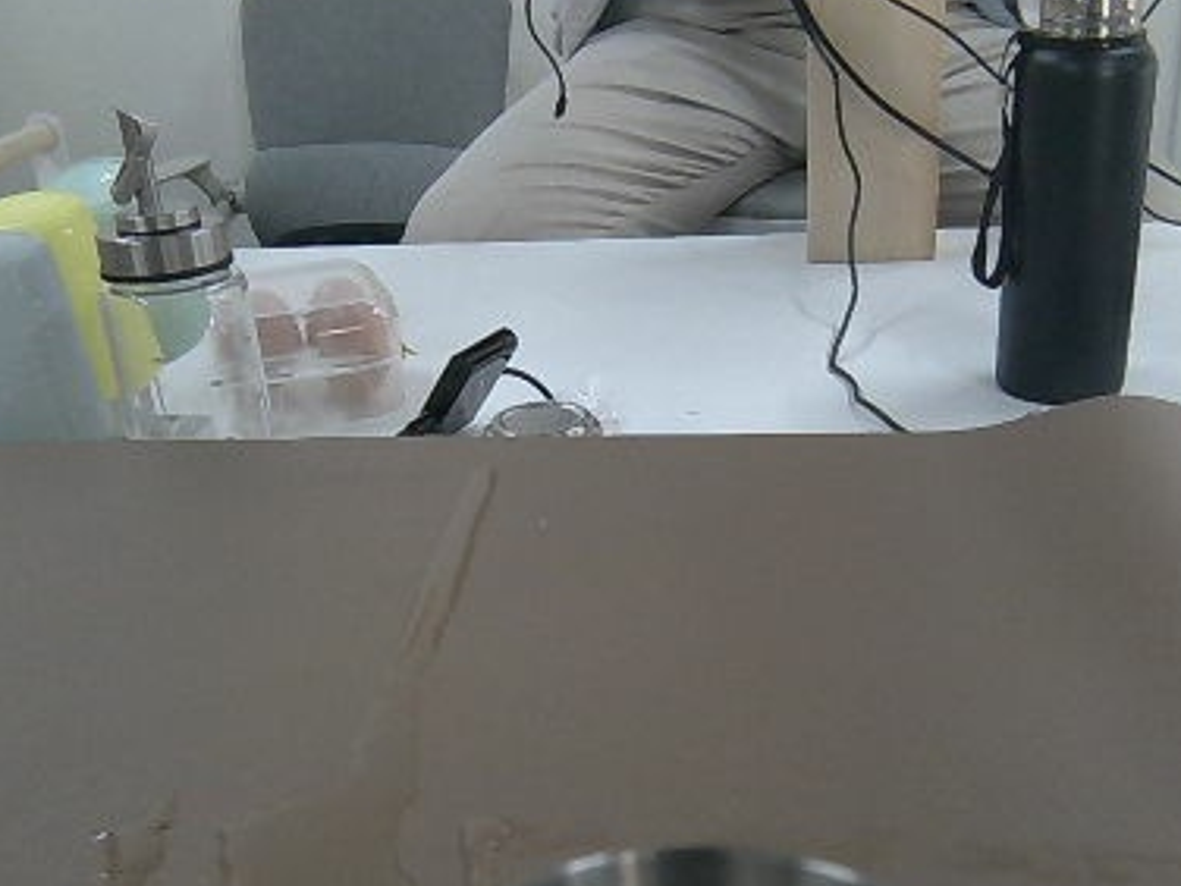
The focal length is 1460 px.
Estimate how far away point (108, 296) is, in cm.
58.0
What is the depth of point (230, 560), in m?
0.452
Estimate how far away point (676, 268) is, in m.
1.092
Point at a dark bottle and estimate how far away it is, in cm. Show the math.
Location: (1075, 171)
Edge pixels: (1008, 171), (1145, 182)
Span in the image = sqrt((1145 - 1008)**2 + (182 - 171)**2) = 137 px
Real span ~ 7.0 cm
Distance = focal length * real span / span in the image = 1460 * 7.0 / 137 = 74.6 cm
